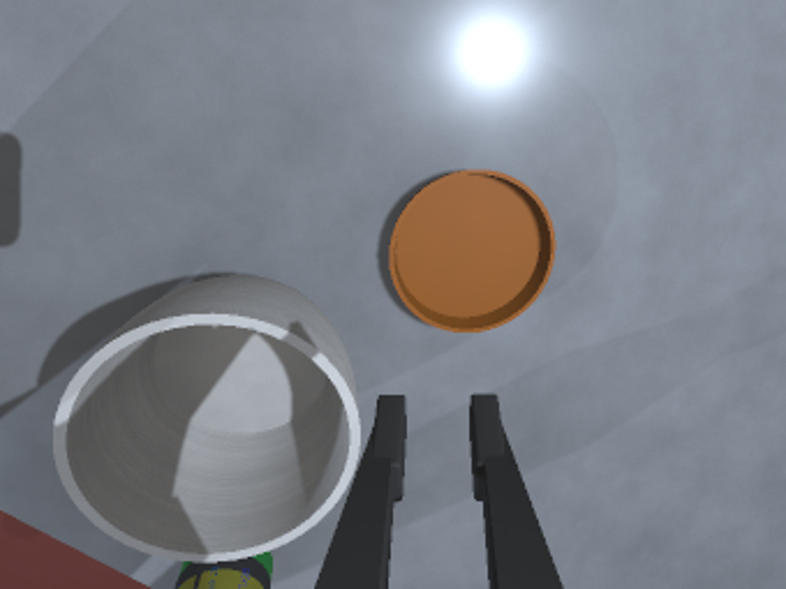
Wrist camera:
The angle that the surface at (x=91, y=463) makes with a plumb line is 1 deg.
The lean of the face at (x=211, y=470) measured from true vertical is 10 deg.
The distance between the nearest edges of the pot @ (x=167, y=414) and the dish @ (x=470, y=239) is 1.5 inches.
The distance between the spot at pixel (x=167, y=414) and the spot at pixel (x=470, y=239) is 7.5 inches.
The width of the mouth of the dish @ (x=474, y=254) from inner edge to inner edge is 3.5 inches.
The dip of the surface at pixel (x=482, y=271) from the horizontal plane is 0 deg.
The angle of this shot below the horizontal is 68 deg.
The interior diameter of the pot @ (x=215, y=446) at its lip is 4.4 inches.
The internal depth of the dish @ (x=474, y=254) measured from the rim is 0.5 inches.
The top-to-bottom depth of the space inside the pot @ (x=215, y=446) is 2.9 inches.
